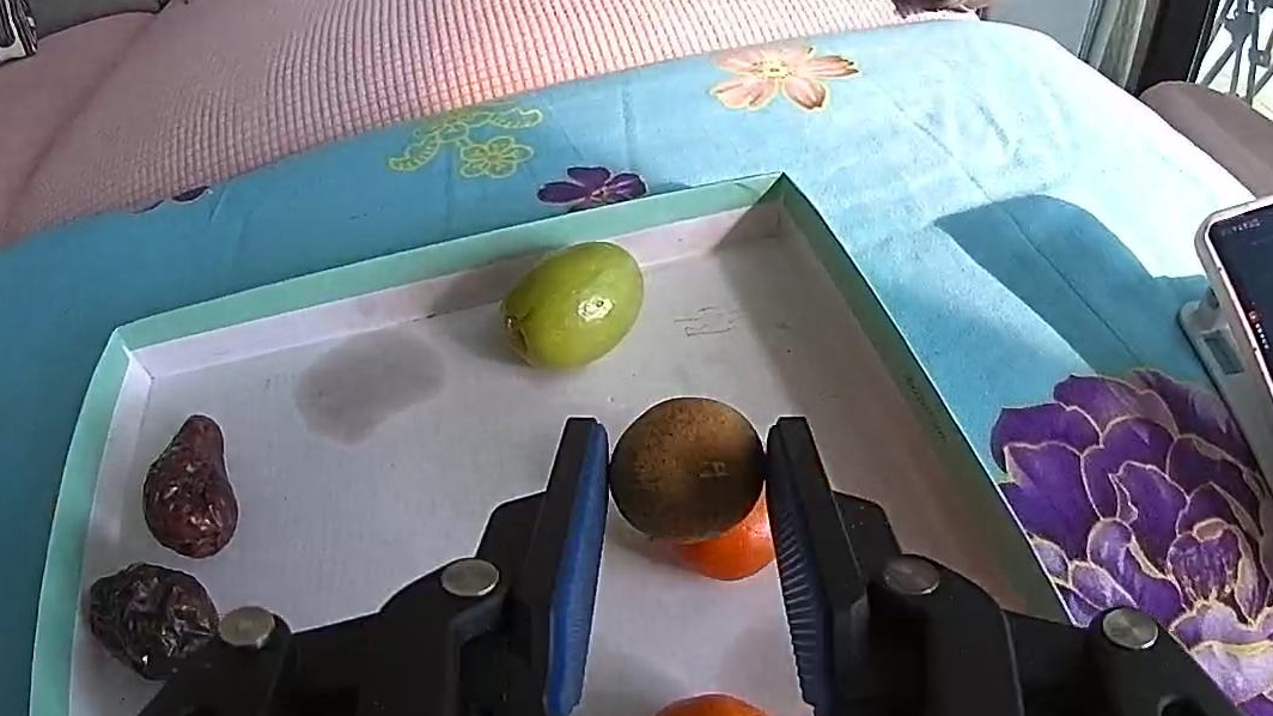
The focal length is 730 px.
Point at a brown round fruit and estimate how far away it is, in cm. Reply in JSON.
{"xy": [686, 467], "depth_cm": 11.6}
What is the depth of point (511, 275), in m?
0.278
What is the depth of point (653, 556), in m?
0.202
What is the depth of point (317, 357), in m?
0.264
